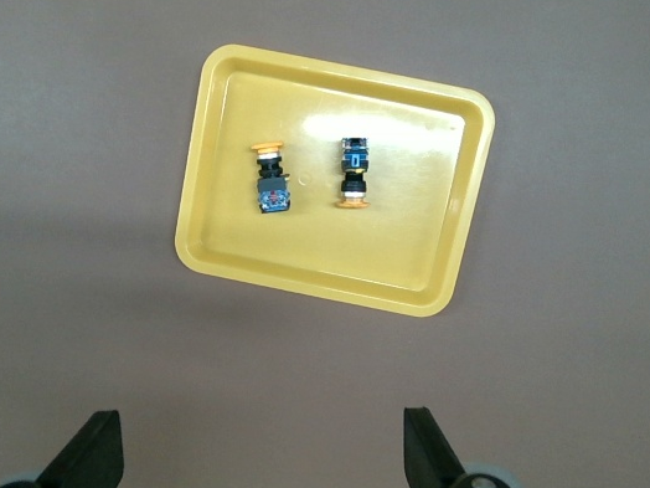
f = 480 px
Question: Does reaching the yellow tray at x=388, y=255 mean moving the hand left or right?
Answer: right

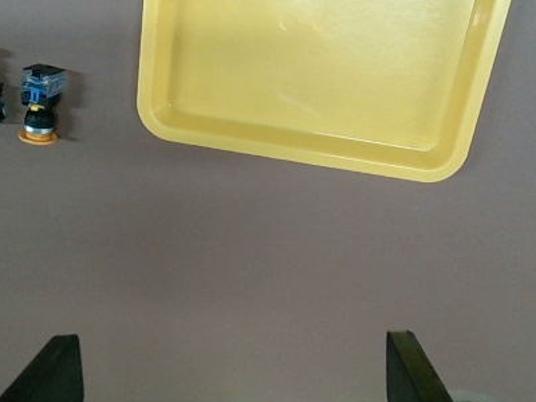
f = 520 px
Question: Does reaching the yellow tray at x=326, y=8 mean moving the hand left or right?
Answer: right

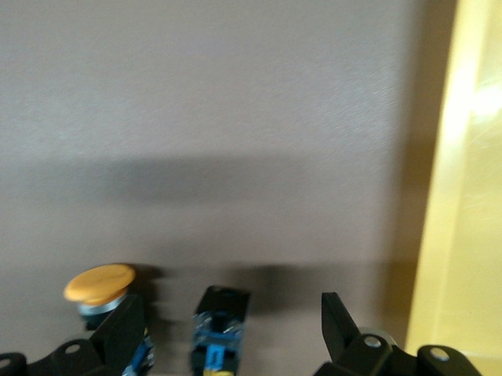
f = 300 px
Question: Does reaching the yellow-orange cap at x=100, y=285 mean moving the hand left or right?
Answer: left

